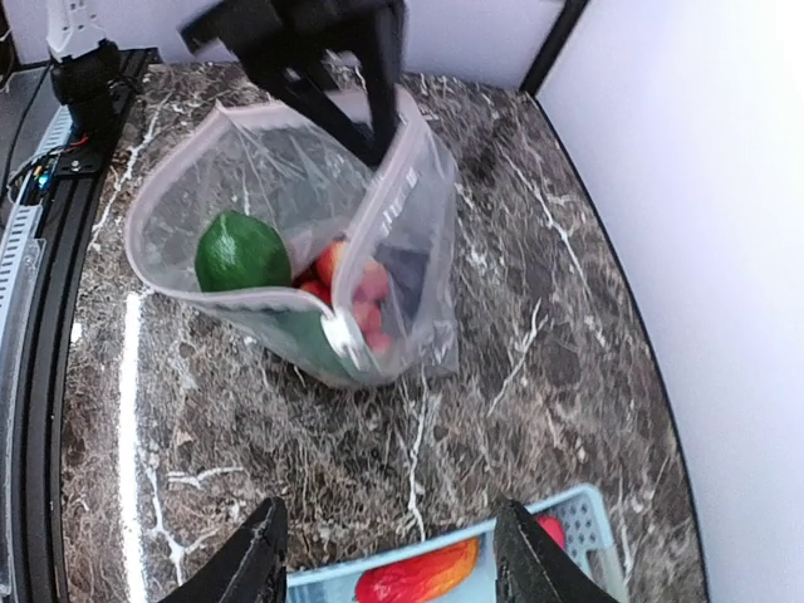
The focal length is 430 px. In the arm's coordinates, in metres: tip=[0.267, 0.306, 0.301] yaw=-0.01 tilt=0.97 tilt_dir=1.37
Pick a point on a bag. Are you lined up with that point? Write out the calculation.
Bag: pixel (260, 162)
Going straight down, the gripper lands at: (305, 517)
Offset right in the image: about -0.061 m
Offset up in the image: about 0.203 m
Image right, in the arm's axes = (cos(yaw), sin(yaw)) = (cos(-0.01), sin(-0.01)) = (1.000, -0.010)
Image up, in the arm's axes = (-sin(yaw), cos(yaw)) = (0.010, 1.000)
Move = offset right * image right + offset up * image up = -0.061 * (1.000, -0.010) + 0.203 * (0.010, 1.000) = (-0.059, 0.204) m
Target = tip + move = (0.267, 0.306) + (-0.059, 0.204) = (0.208, 0.510) m
Distance to move = sqrt((-0.059)^2 + 0.204^2) = 0.212 m
Lined up (within 0.02 m)? 0.212 >= 0.02, so no
